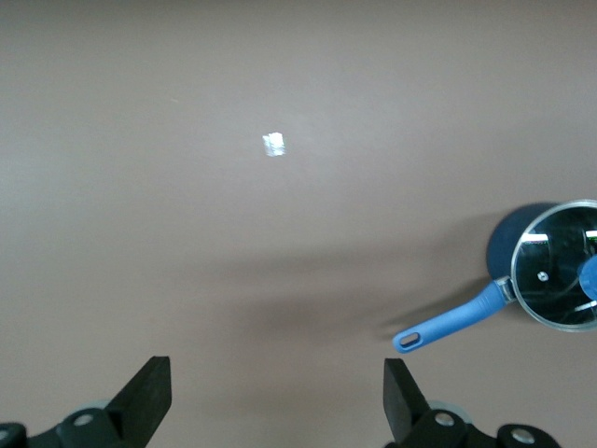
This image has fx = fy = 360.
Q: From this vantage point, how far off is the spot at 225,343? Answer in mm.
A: 574
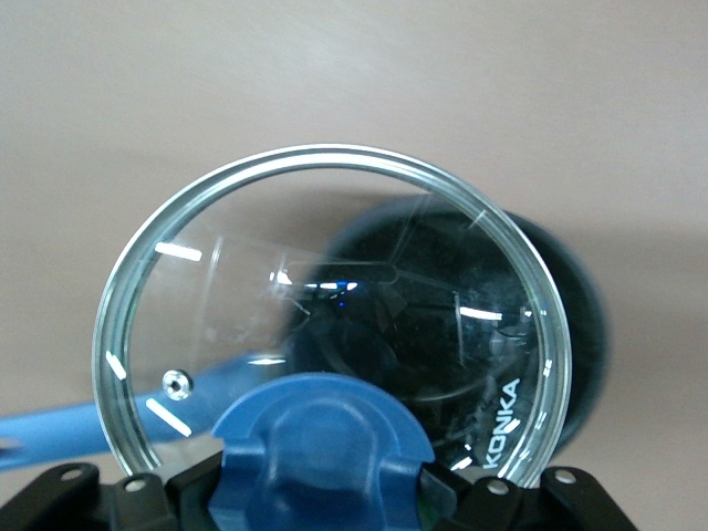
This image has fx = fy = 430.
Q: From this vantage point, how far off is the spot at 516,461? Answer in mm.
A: 184
